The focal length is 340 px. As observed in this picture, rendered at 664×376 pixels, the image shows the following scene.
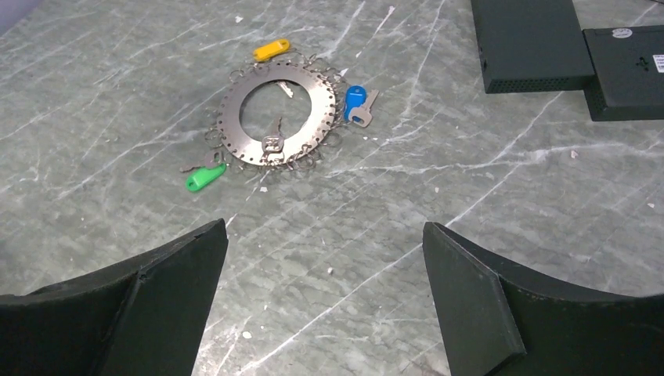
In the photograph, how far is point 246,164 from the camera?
0.375 meters

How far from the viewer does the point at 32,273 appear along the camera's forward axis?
14.07 inches

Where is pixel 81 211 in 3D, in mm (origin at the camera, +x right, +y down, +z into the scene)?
(-289, 29, 378)

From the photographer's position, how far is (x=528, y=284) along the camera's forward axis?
7.3 cm

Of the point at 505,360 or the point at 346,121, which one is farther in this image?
the point at 346,121

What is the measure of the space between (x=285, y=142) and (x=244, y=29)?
0.630 feet

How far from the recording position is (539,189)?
326 millimetres

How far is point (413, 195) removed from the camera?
13.34 inches

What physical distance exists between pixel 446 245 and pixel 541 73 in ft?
1.042

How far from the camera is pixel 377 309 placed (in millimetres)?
303

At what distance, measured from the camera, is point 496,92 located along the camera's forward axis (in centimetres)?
36.9

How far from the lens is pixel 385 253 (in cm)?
32.1

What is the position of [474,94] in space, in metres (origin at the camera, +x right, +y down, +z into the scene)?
(0.150, -0.102, 0.374)

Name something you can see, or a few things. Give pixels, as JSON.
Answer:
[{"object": "keyring", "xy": [321, 110]}]

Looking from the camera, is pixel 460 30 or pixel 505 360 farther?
pixel 460 30

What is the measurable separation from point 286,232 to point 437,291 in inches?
9.07

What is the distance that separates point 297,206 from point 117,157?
233 millimetres

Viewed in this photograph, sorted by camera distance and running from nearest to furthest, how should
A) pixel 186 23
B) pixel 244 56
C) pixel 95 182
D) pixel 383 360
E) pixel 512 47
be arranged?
pixel 383 360
pixel 512 47
pixel 95 182
pixel 244 56
pixel 186 23
